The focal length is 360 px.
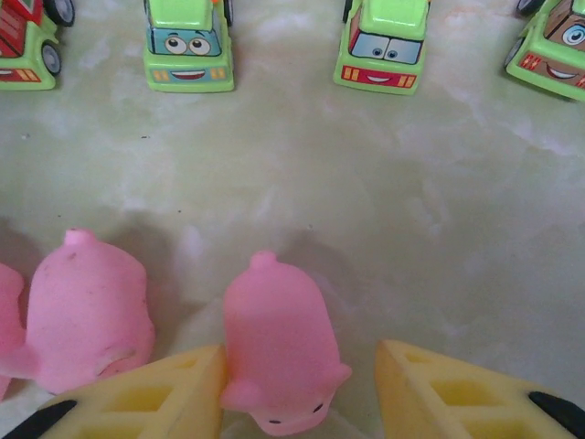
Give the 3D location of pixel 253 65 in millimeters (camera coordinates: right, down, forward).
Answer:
(-16, -58, 134)

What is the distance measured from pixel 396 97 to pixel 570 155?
6.6 cm

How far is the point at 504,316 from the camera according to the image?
115mm

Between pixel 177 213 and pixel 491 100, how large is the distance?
4.77 inches

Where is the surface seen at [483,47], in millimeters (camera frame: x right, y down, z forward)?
(73, -67, 136)

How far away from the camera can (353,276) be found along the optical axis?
0.117 metres

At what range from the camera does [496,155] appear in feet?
0.415

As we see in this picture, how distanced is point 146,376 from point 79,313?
32 millimetres

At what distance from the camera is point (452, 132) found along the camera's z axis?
12.8cm

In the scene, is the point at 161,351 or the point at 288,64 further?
the point at 288,64

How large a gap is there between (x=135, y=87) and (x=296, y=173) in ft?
0.226

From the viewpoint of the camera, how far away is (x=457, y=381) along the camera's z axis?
0.230ft

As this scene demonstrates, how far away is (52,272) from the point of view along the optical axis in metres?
0.092

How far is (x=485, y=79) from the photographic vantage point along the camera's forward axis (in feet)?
0.437

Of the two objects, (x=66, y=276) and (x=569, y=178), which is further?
(x=569, y=178)

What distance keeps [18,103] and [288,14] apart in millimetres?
107

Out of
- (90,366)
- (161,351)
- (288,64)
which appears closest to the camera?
(90,366)

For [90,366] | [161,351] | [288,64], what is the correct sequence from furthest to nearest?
[288,64]
[161,351]
[90,366]

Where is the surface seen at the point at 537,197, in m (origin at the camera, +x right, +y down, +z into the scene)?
(0.085, -0.008, 0.123)

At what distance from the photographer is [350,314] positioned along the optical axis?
11.5 cm

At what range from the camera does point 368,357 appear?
11.2 centimetres

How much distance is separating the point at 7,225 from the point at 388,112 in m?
0.139
